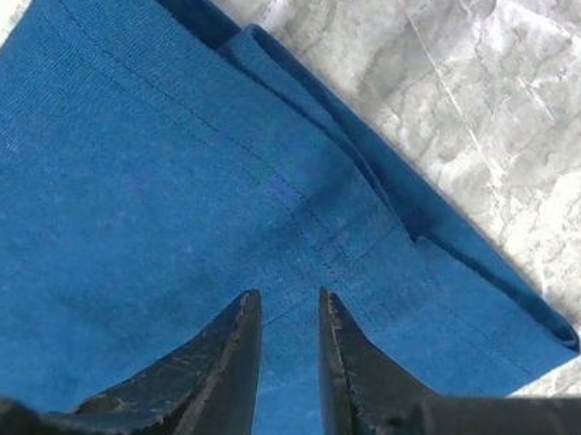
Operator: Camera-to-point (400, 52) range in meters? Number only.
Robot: 0.160
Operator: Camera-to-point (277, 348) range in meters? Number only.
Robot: 0.208
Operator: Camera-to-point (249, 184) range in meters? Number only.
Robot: 0.176
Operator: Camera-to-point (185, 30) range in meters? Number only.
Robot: 0.137
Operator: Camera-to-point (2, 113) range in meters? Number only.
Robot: 0.159
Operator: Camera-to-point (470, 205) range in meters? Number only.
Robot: 0.188
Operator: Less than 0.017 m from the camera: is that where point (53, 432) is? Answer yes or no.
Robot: No.
